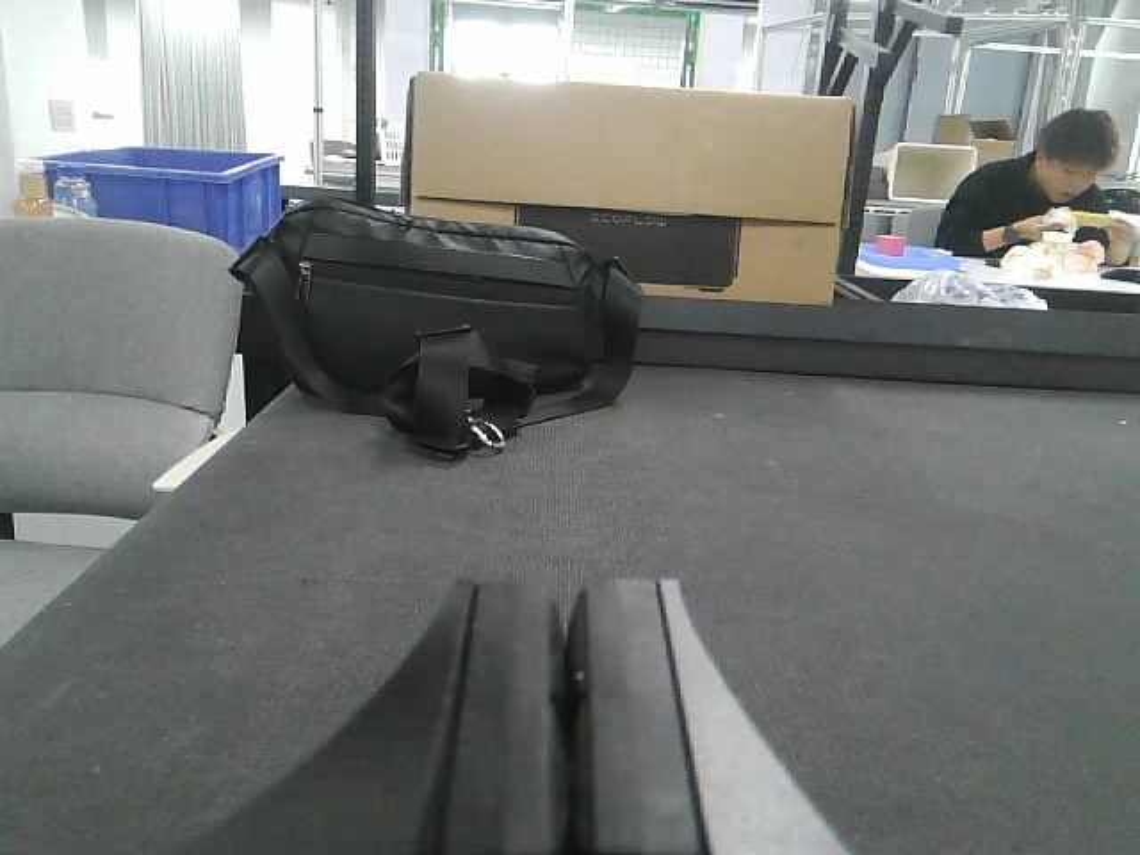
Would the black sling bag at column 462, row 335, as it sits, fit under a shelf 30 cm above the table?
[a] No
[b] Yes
[b] Yes
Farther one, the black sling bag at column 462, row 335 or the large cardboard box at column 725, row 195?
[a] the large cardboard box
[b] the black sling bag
[a] the large cardboard box
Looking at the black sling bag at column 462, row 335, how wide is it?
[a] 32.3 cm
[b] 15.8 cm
[a] 32.3 cm
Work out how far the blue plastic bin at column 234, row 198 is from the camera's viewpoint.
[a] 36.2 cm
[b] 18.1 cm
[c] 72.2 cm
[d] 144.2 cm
[d] 144.2 cm
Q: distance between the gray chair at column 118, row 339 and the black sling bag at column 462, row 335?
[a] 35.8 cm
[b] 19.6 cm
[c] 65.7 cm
[c] 65.7 cm
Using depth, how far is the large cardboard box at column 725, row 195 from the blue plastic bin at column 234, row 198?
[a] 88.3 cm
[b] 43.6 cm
[a] 88.3 cm
